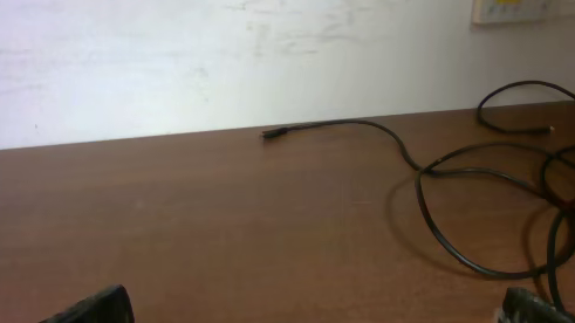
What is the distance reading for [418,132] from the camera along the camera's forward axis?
56.2 centimetres

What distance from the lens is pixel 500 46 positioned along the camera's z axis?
1.917 ft

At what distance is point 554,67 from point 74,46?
75.3cm

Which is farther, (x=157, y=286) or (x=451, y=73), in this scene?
(x=451, y=73)

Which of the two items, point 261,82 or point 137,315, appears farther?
point 261,82

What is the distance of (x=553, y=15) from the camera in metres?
0.564

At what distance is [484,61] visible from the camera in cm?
59.6

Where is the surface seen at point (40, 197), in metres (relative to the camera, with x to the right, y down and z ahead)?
(-0.305, 0.044, 0.493)

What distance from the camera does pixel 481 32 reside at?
573 millimetres

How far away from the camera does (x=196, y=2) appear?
54.0 cm

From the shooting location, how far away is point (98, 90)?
593 mm

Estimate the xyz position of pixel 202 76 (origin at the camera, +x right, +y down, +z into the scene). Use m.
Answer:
(-0.128, -0.129, 0.589)

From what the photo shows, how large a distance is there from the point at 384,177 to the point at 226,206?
193 millimetres

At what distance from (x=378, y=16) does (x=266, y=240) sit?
14.83 inches

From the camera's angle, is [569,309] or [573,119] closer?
[569,309]

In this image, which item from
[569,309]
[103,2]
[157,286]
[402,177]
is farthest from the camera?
[103,2]

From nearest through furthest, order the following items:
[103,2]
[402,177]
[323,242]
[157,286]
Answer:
[157,286]
[323,242]
[402,177]
[103,2]

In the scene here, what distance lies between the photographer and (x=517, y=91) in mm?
623

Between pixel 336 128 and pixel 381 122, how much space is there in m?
0.075

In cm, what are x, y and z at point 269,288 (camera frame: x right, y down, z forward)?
(-1.4, 10.8, 32.4)

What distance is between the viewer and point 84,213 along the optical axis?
452mm

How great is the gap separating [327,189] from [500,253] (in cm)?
19.7

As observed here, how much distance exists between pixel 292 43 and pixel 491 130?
32.7 cm
